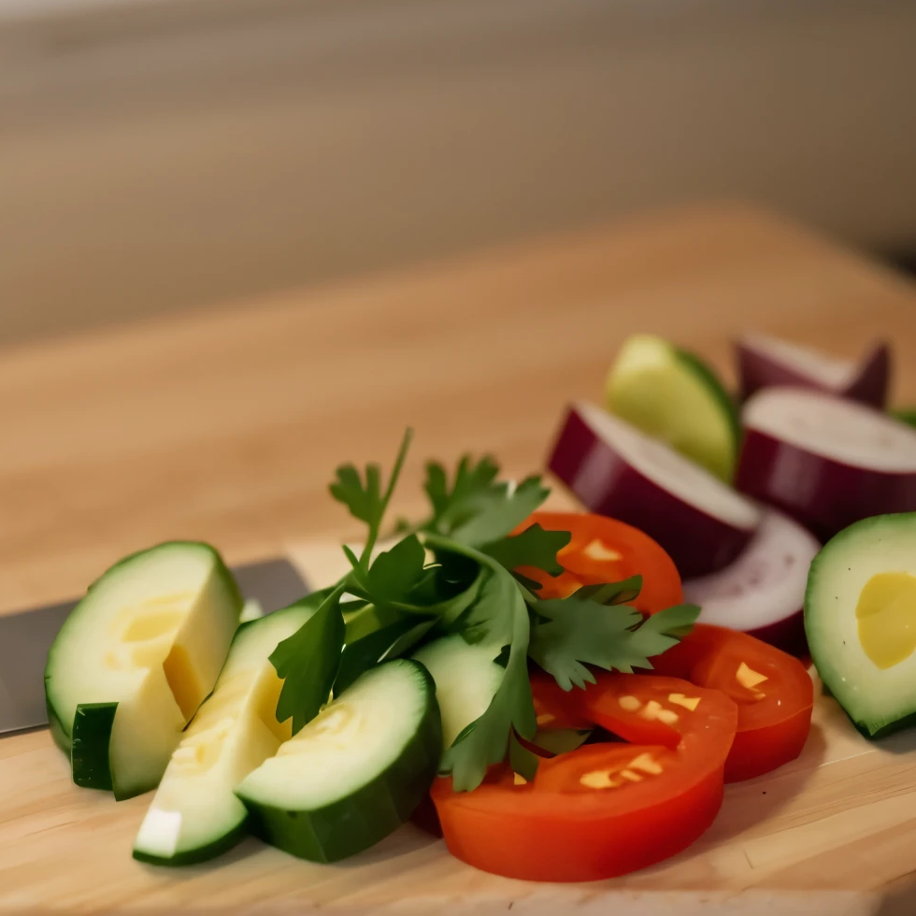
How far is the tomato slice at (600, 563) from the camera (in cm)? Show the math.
Endpoints: (517, 570), (684, 598)
Actual size ~ 4.1 cm
Apparent size = sqrt((684 - 517)**2 + (598 - 570)**2) = 169 px
Focal length ~ 4050 px
Distance from the camera = focal length * actual size / apparent size = 4050 * 4.1 / 169 = 98.3 cm
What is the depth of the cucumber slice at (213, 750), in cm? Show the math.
Endpoints: (296, 605), (174, 866)
Actual size ~ 6.7 cm
Apparent size = sqrt((296 - 174)**2 + (866 - 605)**2) = 288 px
Distance from the camera = focal length * actual size / apparent size = 4050 * 6.7 / 288 = 94.2 cm
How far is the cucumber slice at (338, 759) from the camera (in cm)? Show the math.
Endpoints: (255, 833), (432, 678)
Actual size ~ 5.4 cm
Apparent size = sqrt((432 - 255)**2 + (833 - 678)**2) = 235 px
Distance from the camera = focal length * actual size / apparent size = 4050 * 5.4 / 235 = 93.1 cm
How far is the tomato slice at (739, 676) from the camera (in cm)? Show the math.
Endpoints: (695, 624), (787, 762)
Actual size ~ 4.0 cm
Apparent size = sqrt((787 - 695)**2 + (762 - 624)**2) = 166 px
Distance from the camera = focal length * actual size / apparent size = 4050 * 4.0 / 166 = 97.6 cm
